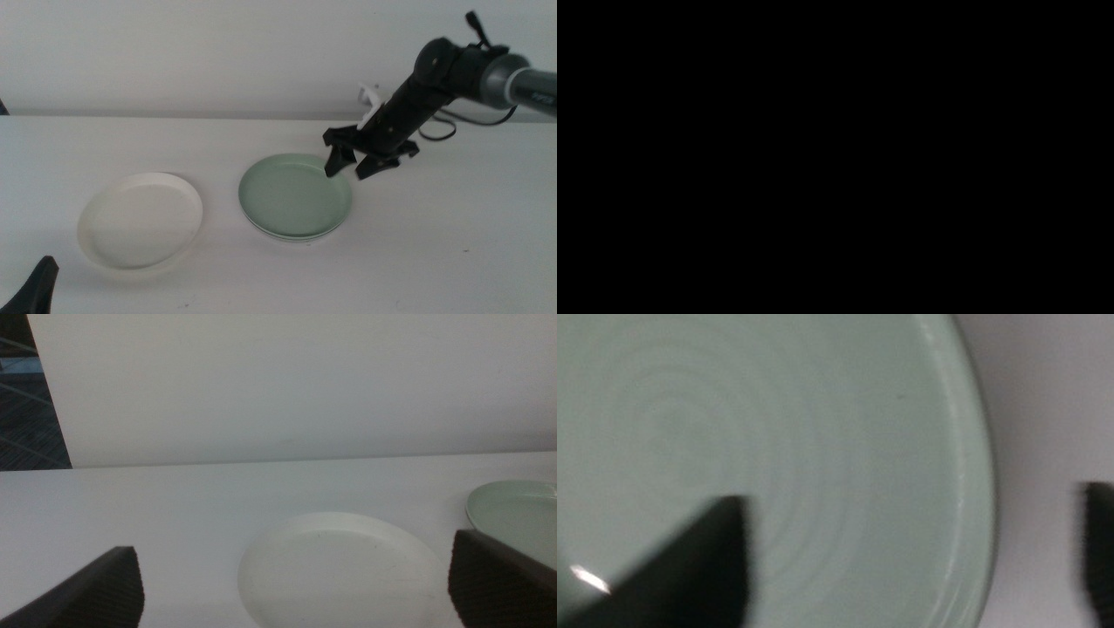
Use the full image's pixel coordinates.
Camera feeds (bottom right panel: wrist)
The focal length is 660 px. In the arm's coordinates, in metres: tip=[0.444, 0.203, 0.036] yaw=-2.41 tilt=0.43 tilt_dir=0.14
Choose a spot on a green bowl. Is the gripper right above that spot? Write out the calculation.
Green bowl: pixel (704, 401)
Spot straight below the gripper: (980, 505)
Gap right in the image ≈ -0.077 m
Gap up in the image ≈ 0.022 m
Image right, in the arm's axes = (cos(yaw), sin(yaw)) = (cos(-2.41), sin(-2.41)) = (-0.744, -0.668)
Image up, in the arm's axes = (-sin(yaw), cos(yaw)) = (0.668, -0.744)
Move = gap right × image right + gap up × image up = -0.077 × (-0.744, -0.668) + 0.022 × (0.668, -0.744) = (0.072, 0.035) m
Goal = tip + move = (0.444, 0.203) + (0.072, 0.035) = (0.516, 0.238) m
Distance to move = √(0.072² + 0.035²) = 0.080 m
Lined up (within 0.02 m)? 0.080 ≥ 0.02, so no
